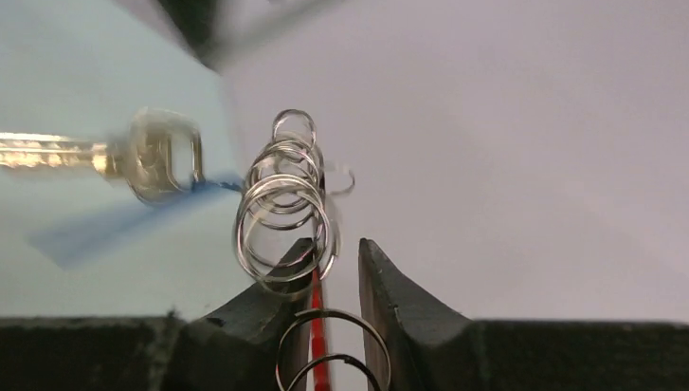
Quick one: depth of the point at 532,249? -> Close to 60.1 cm.
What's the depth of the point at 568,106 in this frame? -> Around 63.1 cm.
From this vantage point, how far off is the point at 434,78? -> It's 73.6 cm away.
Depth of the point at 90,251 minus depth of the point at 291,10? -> Depth difference is -41.7 cm.
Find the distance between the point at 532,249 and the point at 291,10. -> 64.5 cm
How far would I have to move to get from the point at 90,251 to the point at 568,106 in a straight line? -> About 67.6 cm, straight-line.
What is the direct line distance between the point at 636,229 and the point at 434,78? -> It's about 39.2 cm.
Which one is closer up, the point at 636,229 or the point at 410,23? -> It's the point at 636,229.
